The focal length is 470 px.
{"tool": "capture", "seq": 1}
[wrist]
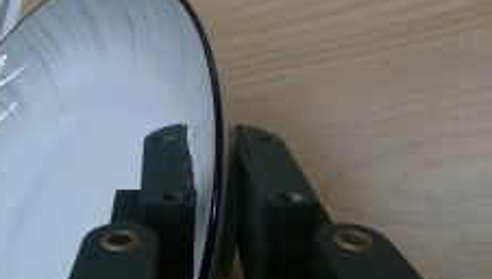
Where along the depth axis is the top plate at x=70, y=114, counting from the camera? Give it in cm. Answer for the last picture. 19.0 cm
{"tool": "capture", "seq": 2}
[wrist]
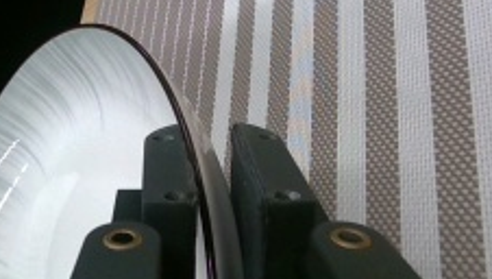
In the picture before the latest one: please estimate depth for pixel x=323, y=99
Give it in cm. 16.4 cm
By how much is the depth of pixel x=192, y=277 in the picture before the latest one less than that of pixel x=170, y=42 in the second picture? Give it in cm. 20.2 cm
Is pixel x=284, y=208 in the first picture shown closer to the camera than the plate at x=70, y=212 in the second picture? Yes
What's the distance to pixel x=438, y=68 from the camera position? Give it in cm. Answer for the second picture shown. 16.6 cm
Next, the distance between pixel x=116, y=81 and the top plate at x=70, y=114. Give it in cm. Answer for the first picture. 3.0 cm
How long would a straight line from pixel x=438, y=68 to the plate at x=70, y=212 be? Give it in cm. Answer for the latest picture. 14.6 cm
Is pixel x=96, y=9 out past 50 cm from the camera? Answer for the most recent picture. No
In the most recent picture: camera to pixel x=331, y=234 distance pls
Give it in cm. 7.6 cm
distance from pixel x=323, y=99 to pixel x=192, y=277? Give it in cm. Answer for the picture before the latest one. 9.9 cm
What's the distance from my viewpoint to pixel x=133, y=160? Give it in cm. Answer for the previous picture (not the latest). 16.7 cm
